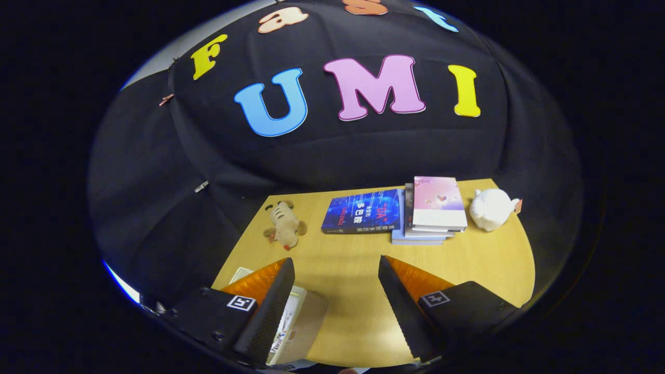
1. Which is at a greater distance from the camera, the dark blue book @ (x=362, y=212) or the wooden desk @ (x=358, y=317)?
the dark blue book
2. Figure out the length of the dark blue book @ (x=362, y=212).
261 mm
